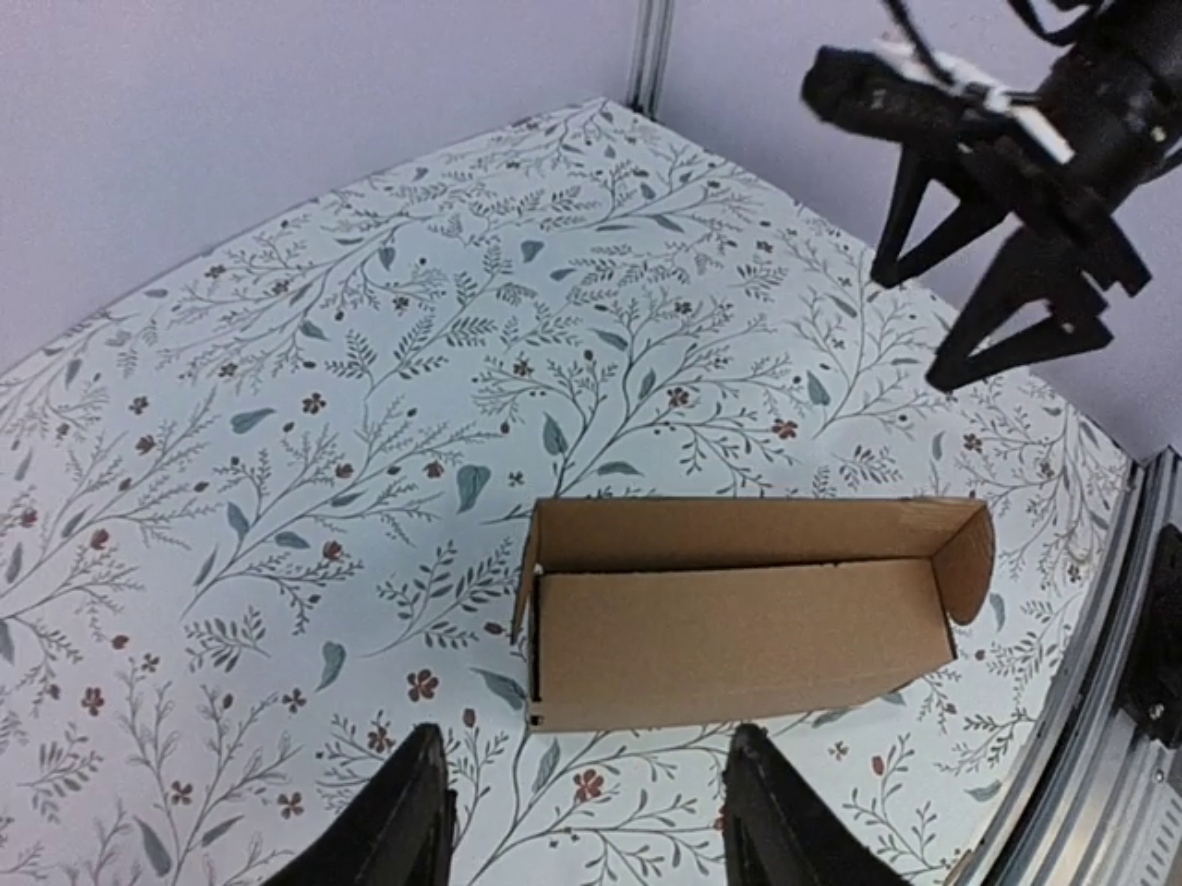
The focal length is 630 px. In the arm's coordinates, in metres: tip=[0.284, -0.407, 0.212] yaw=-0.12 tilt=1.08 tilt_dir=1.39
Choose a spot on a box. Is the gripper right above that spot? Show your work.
Box: pixel (687, 610)
Going straight down, the gripper lands at: (541, 813)
Error right in the image ≈ 0.050 m
Error up in the image ≈ 0.071 m
Image right, in the arm's axes = (cos(yaw), sin(yaw)) = (cos(-0.12), sin(-0.12)) = (0.993, -0.120)
Image up, in the arm's axes = (-sin(yaw), cos(yaw)) = (0.120, 0.993)
Move = error right * image right + error up * image up = 0.050 * (0.993, -0.120) + 0.071 * (0.120, 0.993) = (0.058, 0.065) m
New position = tip + move = (0.284, -0.407) + (0.058, 0.065) = (0.342, -0.342) m
Length of the move = sqrt(0.058^2 + 0.065^2) = 0.087 m
Lined up (within 0.02 m)? 0.087 >= 0.02, so no
